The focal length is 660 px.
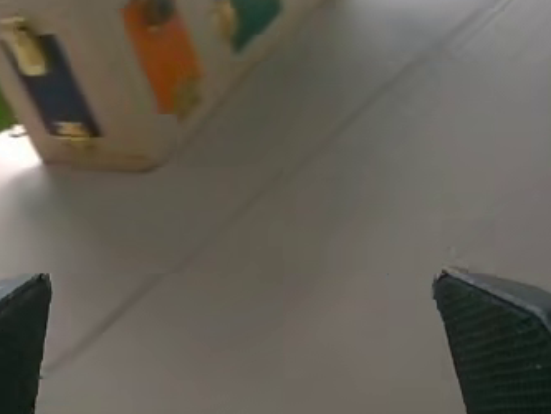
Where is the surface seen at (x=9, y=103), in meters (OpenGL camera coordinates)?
(-0.187, 0.074, -0.443)

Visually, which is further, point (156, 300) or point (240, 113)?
point (240, 113)

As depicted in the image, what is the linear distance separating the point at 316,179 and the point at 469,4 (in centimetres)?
21.9

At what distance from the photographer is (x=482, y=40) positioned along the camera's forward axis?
0.43 metres

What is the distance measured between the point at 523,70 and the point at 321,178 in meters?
0.13

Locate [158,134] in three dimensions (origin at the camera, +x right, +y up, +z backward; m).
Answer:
(-0.071, 0.044, -0.392)

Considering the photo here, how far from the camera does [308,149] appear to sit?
0.38m

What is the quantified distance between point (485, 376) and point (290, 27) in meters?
0.44

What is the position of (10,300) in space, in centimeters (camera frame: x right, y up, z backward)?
(-3.4, -1.2, -8.1)

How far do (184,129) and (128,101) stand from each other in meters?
0.05

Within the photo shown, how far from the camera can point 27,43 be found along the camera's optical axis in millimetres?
381

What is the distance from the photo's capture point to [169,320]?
0.931ft

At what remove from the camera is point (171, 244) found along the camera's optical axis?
0.33 metres

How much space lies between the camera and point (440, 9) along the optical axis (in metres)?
0.49

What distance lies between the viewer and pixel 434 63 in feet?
1.40

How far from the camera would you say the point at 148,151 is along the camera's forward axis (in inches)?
15.60

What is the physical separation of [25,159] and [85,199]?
0.398ft

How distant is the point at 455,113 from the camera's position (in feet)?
1.21

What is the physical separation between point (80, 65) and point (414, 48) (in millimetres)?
219
